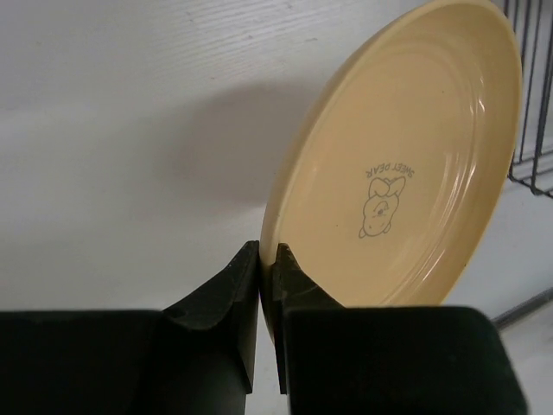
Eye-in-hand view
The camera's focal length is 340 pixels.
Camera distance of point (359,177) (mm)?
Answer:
approx. 172 mm
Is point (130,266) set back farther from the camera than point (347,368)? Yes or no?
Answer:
yes
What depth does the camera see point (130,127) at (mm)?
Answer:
approx. 248 mm
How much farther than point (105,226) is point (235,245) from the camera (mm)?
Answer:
approx. 45 mm
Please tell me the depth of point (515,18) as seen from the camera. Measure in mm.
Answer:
approx. 332 mm
